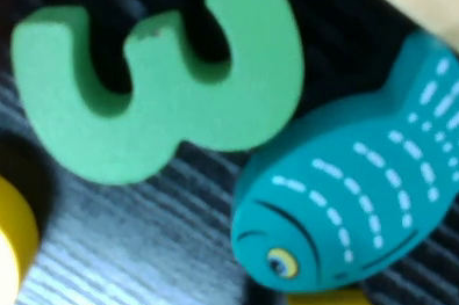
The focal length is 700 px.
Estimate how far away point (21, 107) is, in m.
0.10
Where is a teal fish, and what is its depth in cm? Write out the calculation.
Location: (354, 183)
Edge pixels: (312, 112), (413, 247)
Apparent span = sqrt((413 - 312)^2 + (247 - 112)^2) = 169 px
True span ≈ 2.2 cm
Depth = focal length * true span / apparent span = 700 * 2.2 / 169 = 9.1 cm
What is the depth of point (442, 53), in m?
0.08
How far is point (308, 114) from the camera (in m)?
0.10
